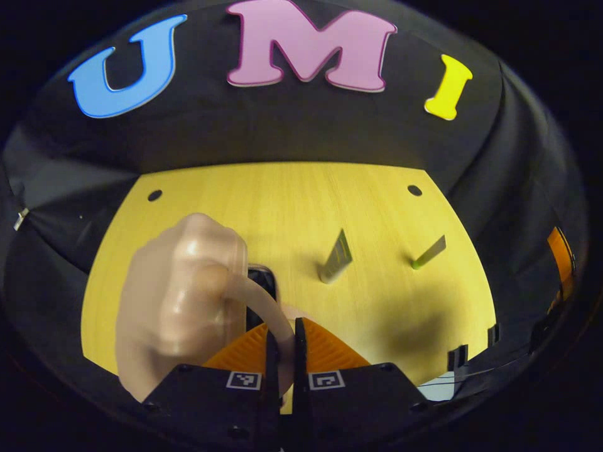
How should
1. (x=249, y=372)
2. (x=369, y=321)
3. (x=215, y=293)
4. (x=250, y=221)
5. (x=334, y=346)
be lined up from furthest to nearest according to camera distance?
(x=250, y=221), (x=369, y=321), (x=215, y=293), (x=334, y=346), (x=249, y=372)

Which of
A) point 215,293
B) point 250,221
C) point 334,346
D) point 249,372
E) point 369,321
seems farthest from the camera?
point 250,221

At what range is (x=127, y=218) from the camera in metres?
0.441

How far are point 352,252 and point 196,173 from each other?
0.528 m

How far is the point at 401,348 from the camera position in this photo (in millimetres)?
281

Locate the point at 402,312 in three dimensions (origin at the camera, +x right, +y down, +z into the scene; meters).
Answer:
(0.204, 0.193, 0.331)

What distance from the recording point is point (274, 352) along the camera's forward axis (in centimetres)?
9.2

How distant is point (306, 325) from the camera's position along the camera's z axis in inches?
4.91

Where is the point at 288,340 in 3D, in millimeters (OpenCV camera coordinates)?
(-7, 81, 107)

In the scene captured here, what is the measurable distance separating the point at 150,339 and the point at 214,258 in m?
0.101

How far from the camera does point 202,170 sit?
1.864 ft

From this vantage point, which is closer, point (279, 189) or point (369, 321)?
point (369, 321)

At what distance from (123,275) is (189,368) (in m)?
0.472

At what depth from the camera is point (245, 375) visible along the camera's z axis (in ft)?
0.212

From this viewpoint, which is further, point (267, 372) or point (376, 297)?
point (376, 297)

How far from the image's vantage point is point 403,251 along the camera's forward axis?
0.419 metres

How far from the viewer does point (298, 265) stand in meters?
0.390

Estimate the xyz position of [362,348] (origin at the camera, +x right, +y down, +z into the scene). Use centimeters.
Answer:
(11.5, 24.9, 28.7)

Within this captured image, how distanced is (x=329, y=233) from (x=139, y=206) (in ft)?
1.859

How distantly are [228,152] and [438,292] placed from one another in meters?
0.679

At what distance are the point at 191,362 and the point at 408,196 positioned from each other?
0.625 meters

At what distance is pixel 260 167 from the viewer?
1.898ft

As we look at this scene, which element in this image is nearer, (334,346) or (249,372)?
(249,372)
